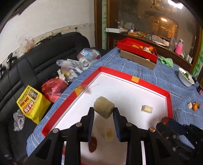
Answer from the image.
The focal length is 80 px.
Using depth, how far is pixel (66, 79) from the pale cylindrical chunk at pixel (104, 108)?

Around 0.693m

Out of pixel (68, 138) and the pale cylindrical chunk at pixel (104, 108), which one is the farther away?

The pale cylindrical chunk at pixel (104, 108)

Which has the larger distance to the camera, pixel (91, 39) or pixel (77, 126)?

Pixel (91, 39)

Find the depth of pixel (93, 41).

Around 1.324m

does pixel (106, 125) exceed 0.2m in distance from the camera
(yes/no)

No

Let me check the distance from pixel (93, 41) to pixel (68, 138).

Around 1.623m

